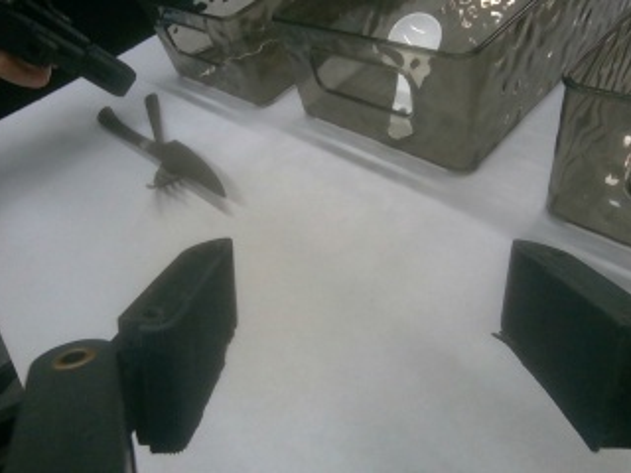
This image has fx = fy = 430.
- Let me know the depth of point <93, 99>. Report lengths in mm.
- About 457 millimeters
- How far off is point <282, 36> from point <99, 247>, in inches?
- About 7.5 inches
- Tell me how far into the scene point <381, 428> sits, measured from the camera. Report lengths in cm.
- About 17.5 centimeters
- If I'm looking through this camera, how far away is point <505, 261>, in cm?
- About 21.0 centimeters
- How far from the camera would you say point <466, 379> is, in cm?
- About 17.8 centimeters
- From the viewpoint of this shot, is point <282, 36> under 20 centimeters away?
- No
